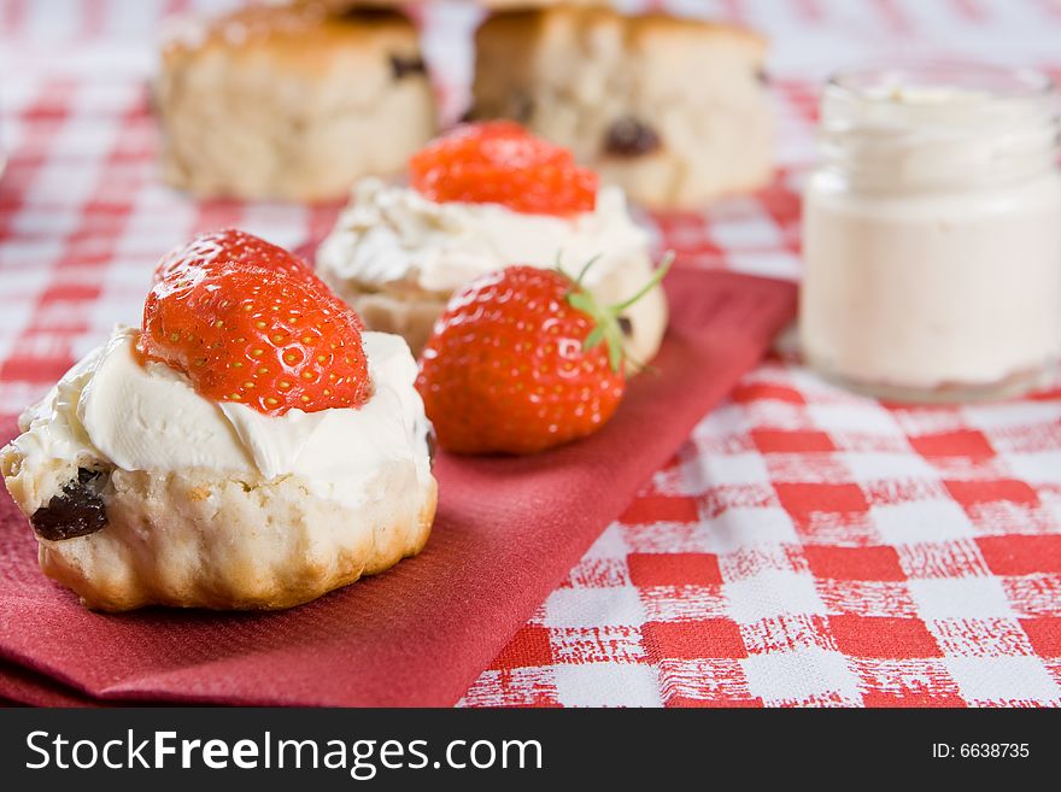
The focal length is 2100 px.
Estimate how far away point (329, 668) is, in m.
0.277
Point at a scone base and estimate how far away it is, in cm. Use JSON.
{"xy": [236, 541], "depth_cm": 29.4}
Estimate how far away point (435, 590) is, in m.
0.300
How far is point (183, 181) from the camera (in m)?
0.557
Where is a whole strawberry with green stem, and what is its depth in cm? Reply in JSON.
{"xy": [525, 363], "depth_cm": 33.9}
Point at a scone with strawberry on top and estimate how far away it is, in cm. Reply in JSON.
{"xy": [486, 234], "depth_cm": 37.5}
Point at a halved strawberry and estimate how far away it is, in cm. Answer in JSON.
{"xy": [253, 328], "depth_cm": 29.2}
